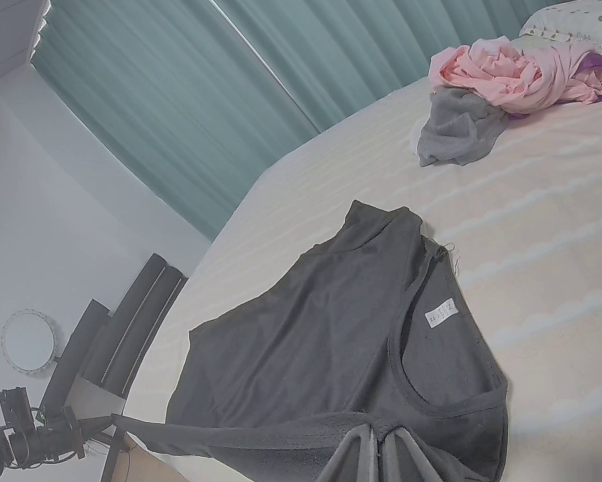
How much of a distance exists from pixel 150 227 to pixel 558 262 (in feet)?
9.514

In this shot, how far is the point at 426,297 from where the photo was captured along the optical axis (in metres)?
0.253

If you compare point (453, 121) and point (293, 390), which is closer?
point (293, 390)

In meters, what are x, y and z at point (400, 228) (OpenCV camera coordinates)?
(0.131, -0.020, 0.342)

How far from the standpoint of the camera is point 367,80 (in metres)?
1.414

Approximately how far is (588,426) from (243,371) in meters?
0.422

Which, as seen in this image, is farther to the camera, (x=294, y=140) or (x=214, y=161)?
(x=214, y=161)

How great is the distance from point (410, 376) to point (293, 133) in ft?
5.882

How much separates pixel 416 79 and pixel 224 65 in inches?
45.72

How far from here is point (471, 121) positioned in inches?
14.17

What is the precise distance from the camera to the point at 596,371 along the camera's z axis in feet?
0.317

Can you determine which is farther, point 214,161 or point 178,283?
point 178,283

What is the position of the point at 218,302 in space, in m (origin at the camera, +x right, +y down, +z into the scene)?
(-0.211, 0.148, 0.669)

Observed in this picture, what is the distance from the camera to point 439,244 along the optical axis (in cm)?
29.8

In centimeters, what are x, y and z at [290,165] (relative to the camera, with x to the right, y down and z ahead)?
(-5.5, -34.7, 125.9)

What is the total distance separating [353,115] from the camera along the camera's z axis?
1.235 metres

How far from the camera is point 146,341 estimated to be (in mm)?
2022

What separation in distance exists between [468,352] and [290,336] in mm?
244

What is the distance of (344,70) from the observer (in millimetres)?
1421

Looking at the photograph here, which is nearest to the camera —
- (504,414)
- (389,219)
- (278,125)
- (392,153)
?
(504,414)

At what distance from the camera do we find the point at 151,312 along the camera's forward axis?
85.82 inches

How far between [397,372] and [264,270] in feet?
1.403

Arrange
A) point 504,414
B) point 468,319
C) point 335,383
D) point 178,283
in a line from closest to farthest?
point 504,414
point 468,319
point 335,383
point 178,283
